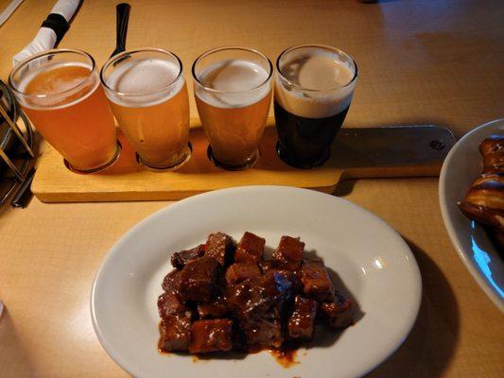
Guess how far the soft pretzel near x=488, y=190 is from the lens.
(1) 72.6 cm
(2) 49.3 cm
(2)
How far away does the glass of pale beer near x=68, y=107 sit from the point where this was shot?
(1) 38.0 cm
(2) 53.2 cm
(2)
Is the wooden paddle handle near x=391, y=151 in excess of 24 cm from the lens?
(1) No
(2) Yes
(2)
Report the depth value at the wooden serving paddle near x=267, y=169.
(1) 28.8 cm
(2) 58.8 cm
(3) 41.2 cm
(2)
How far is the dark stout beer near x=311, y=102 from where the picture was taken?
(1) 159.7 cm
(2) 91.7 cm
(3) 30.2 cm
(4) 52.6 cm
(4)
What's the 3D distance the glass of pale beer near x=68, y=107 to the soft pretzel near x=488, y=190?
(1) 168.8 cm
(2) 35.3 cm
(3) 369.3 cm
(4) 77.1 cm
(2)
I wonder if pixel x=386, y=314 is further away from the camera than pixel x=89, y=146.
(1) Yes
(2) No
(2)
